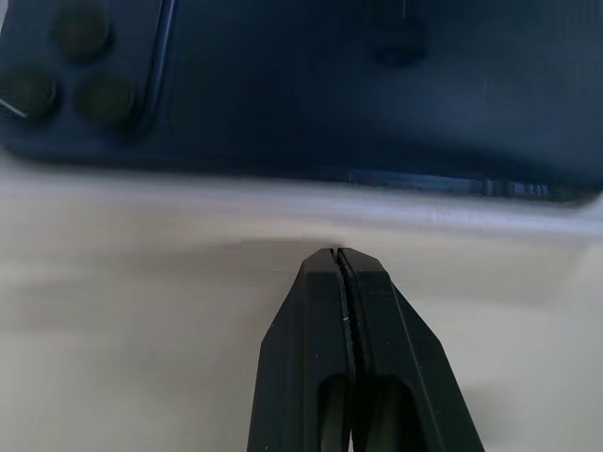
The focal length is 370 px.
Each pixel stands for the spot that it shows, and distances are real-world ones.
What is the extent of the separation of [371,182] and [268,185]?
0.025 metres

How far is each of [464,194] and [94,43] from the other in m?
0.093

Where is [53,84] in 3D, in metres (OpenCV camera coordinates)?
(-0.057, -0.033, 0.083)

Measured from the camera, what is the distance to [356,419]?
2.47 inches

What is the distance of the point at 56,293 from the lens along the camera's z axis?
100 mm

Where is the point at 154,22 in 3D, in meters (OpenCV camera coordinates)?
(-0.034, -0.048, 0.086)

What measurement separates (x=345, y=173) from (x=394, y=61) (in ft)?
0.098

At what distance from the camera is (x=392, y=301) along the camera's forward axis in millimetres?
69

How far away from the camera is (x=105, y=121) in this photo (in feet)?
0.276

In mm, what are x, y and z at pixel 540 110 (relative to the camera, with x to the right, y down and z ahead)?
(58, -29, 90)

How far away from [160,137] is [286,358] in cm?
5.8

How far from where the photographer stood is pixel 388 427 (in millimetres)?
60

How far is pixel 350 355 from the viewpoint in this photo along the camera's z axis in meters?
0.061

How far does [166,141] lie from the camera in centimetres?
8.6

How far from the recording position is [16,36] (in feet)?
0.276

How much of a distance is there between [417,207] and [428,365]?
43 millimetres

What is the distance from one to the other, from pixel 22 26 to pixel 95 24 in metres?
0.017

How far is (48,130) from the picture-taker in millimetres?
84
